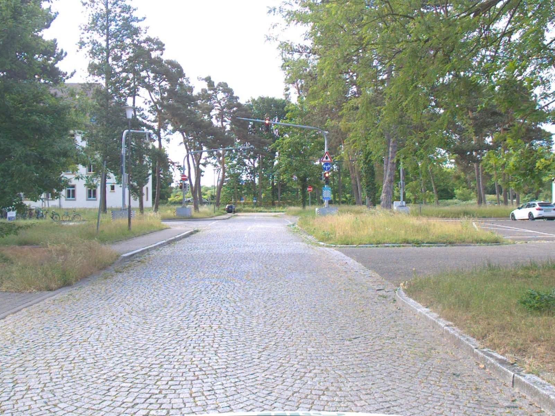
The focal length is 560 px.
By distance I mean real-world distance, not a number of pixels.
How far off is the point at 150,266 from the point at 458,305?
340 inches

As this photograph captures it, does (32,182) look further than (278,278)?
Yes

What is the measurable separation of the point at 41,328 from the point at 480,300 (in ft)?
18.6

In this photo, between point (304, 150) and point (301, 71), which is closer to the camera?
point (301, 71)

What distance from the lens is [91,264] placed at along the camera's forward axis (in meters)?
13.0

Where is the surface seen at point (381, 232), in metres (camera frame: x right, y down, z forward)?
(3.93, 0.87, 21.28)

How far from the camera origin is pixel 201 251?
1753 cm

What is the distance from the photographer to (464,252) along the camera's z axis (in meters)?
16.6

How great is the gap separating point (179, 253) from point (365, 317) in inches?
407

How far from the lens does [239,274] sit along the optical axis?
11.7 meters

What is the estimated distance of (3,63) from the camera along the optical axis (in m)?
12.4

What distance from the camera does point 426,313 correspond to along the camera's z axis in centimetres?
788

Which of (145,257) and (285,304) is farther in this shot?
(145,257)

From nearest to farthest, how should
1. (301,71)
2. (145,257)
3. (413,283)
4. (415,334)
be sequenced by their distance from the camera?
(415,334) → (413,283) → (301,71) → (145,257)

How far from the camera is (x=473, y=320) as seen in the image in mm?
6710

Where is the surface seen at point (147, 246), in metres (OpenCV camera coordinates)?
(-4.46, 1.25, 19.13)

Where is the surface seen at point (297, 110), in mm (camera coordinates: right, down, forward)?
(2500, -11356, 68510)

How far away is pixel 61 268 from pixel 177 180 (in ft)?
160

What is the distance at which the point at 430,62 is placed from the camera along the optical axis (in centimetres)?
901

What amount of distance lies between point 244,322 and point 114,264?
8.32 meters

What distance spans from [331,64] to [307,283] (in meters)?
3.95

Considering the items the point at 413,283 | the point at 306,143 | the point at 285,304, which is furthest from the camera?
the point at 306,143

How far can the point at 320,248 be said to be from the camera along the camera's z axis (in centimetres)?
1978
